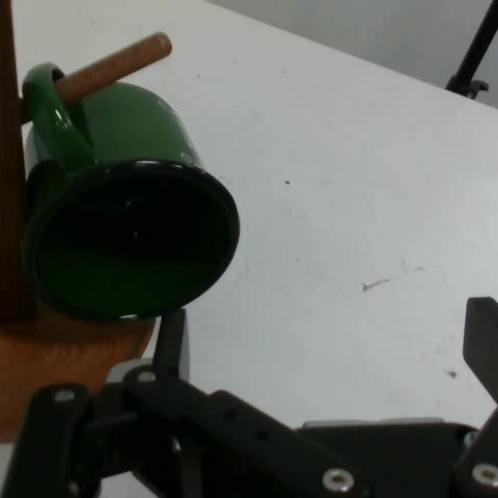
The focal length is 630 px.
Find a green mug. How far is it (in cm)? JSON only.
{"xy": [132, 232], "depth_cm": 33.8}
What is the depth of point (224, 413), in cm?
11.6
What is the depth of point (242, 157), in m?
0.471
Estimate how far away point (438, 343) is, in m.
0.386
